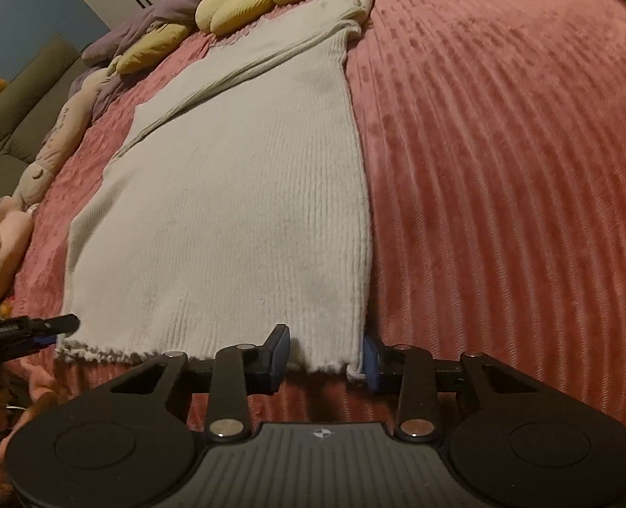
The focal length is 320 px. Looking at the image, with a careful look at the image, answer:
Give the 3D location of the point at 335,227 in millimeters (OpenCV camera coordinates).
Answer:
(13, -15, 187)

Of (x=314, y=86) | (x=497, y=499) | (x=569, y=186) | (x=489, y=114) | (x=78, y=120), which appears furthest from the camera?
(x=78, y=120)

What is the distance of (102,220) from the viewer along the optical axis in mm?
361

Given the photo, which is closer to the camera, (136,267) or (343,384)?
(343,384)

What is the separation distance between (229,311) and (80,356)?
0.23 meters

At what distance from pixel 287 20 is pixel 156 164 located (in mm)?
311

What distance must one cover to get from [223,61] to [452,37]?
38.5cm

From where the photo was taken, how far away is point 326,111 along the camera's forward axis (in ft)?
0.79

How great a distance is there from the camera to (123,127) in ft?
1.96

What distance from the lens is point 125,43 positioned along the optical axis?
93.3 cm

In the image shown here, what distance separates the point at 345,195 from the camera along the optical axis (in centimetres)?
19.3

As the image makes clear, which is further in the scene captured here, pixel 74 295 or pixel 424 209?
pixel 74 295

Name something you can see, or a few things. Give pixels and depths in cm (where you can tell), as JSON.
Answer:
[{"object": "grey sofa", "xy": [10, 110]}, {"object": "garment", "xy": [240, 189], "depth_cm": 24.5}, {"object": "purple blanket", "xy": [144, 20], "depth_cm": 93.7}]

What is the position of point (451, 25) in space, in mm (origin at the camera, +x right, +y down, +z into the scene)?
(127, -214, 226)

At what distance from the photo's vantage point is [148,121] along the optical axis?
0.45 m

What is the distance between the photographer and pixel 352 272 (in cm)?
17.1

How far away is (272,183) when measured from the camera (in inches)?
9.04

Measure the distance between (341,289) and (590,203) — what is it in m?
0.15
